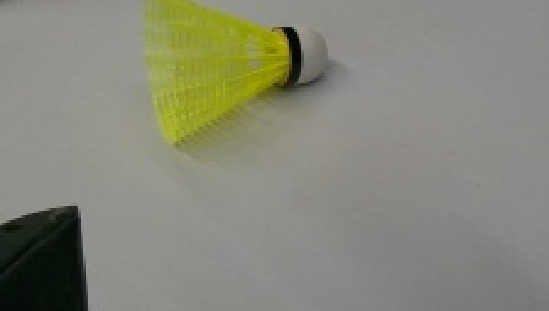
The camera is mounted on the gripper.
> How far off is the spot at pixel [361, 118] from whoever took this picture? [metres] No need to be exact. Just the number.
0.23
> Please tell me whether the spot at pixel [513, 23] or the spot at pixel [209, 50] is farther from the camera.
spot at pixel [513, 23]
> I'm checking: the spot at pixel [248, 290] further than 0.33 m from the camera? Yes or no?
No
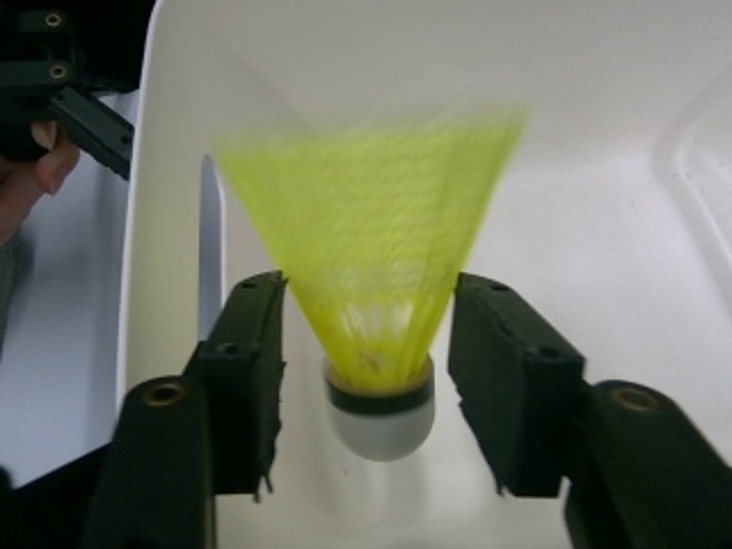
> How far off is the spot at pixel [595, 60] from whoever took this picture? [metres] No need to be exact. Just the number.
0.23
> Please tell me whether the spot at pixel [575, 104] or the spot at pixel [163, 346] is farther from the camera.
spot at pixel [575, 104]
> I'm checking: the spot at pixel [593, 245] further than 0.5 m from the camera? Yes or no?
No
